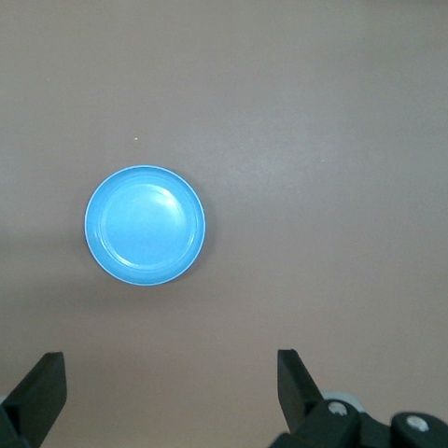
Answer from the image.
- pixel of the light-blue plate: (x=145, y=227)
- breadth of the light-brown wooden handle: light-brown wooden handle not found
